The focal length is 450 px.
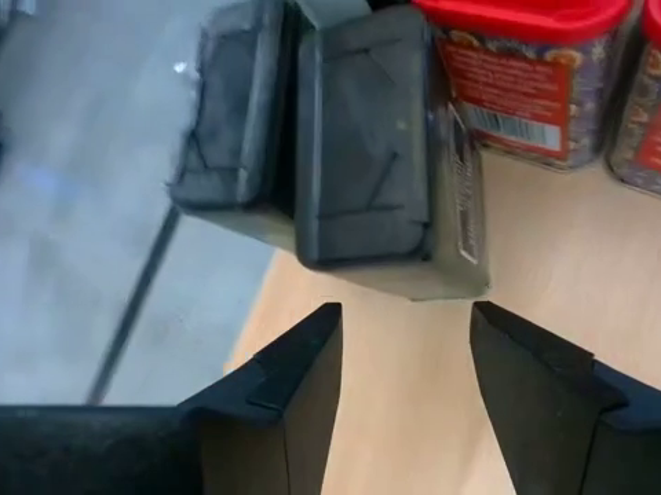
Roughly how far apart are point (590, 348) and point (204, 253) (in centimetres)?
140.8

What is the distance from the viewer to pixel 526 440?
0.075m

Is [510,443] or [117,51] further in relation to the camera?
[117,51]

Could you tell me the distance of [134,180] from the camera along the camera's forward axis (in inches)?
65.91

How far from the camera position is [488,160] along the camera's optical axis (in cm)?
15.9

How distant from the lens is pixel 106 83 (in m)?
1.876

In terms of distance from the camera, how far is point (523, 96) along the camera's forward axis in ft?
0.353

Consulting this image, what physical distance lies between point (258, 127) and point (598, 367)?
0.081 meters

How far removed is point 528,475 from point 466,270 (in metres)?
0.054

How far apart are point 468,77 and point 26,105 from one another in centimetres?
252.1

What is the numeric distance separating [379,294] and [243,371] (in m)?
0.102

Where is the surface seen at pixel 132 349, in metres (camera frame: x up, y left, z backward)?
(-0.340, 0.651, -1.507)

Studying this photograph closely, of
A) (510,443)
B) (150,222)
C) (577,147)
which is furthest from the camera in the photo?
(150,222)

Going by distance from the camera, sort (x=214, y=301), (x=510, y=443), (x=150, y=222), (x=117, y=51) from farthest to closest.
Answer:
(x=117, y=51)
(x=150, y=222)
(x=214, y=301)
(x=510, y=443)

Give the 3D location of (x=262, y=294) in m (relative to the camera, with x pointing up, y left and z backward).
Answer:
(-0.020, 0.029, -0.193)

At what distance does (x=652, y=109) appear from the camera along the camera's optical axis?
0.094m

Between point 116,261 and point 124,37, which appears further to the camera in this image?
point 124,37

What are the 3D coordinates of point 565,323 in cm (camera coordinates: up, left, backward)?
(-2.4, -7.5, -13.7)

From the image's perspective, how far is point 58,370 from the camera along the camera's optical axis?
5.381ft

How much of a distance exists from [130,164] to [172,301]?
58.9 centimetres

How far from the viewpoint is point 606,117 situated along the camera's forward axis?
0.371 ft

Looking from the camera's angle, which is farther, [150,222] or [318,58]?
[150,222]

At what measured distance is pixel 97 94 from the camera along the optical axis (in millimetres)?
1888
